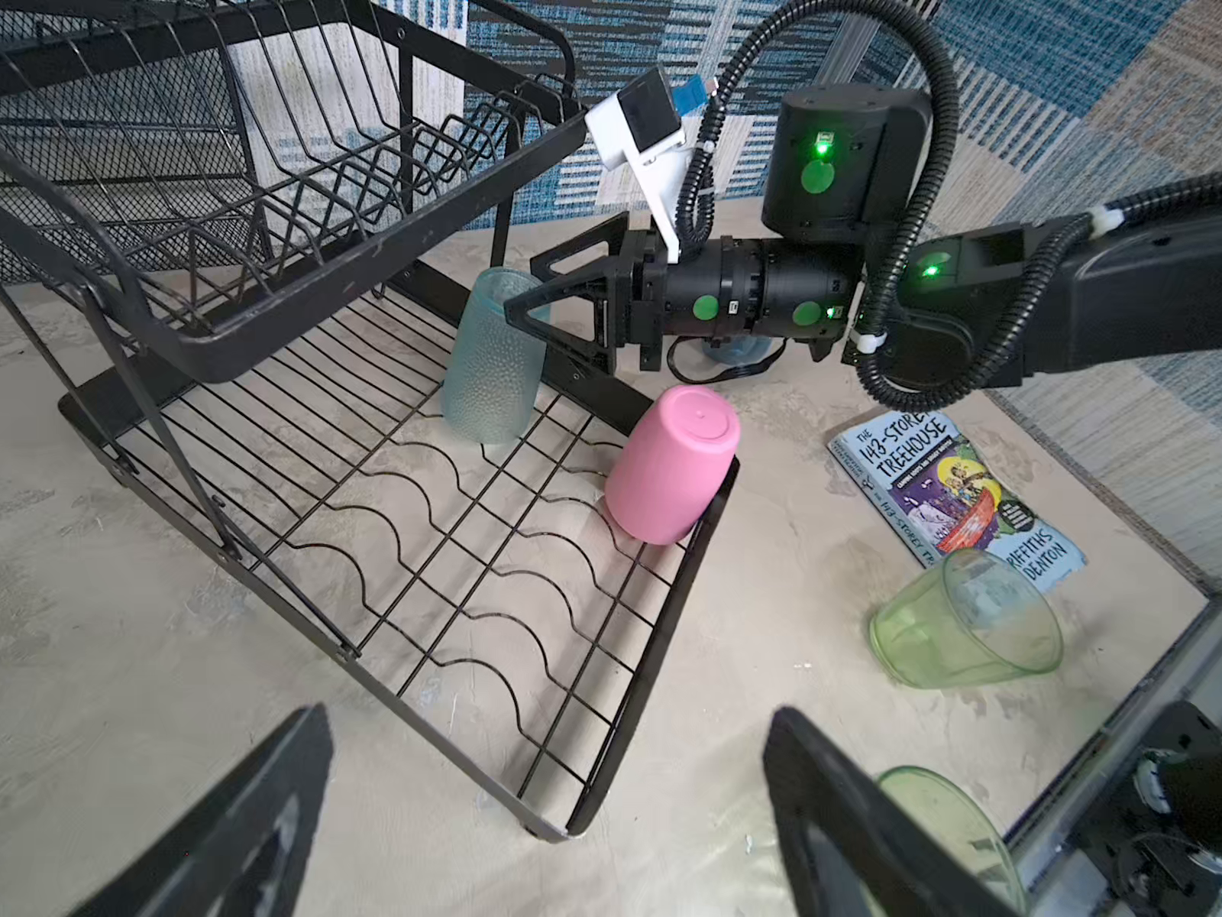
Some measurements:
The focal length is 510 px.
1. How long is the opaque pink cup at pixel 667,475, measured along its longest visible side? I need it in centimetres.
I'd say 11.7 centimetres.
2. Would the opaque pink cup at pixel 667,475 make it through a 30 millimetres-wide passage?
No.
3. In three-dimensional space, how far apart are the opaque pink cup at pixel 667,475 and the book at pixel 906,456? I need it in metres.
Roughly 0.322 metres in a straight line.
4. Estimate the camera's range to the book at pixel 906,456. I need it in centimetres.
Somewhere near 51.4 centimetres.
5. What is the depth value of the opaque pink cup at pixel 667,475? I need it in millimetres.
Depth: 352 millimetres.
